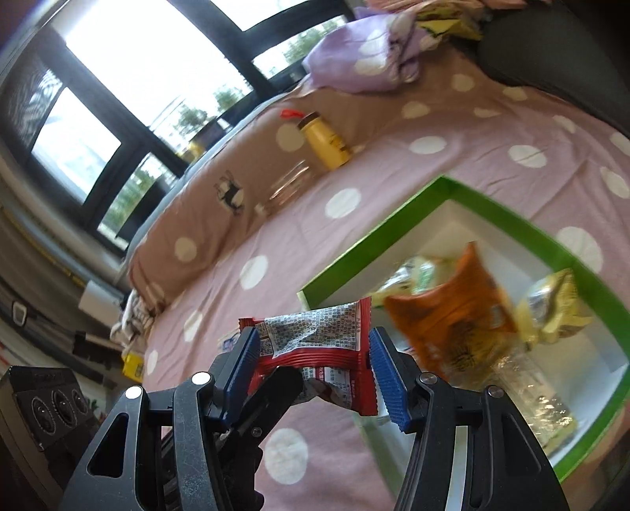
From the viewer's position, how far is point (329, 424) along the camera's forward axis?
0.216 metres

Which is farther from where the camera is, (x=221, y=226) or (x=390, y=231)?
(x=221, y=226)

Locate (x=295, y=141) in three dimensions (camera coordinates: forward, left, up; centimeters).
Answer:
(51.5, 4.3, 29.9)

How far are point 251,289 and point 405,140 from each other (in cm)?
41.7

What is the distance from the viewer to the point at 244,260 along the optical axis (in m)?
0.495

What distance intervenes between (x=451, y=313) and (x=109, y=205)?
1.509 m

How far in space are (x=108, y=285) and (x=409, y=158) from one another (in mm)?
1524

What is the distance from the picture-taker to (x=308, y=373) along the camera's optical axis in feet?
0.344

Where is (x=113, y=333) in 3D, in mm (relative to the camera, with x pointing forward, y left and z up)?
(585, 664, -217)

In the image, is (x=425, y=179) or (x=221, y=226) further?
(x=221, y=226)

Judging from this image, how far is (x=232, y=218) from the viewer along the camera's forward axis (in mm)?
585

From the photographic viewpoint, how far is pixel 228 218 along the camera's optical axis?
1.915 feet

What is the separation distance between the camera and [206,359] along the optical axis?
39.3cm

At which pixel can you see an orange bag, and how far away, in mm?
(453,311), 135 mm

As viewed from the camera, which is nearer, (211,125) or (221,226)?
(221,226)

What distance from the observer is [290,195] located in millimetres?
528

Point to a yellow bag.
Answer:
(551,311)

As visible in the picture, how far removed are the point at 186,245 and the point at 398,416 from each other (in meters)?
0.661

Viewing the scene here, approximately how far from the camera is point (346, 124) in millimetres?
485
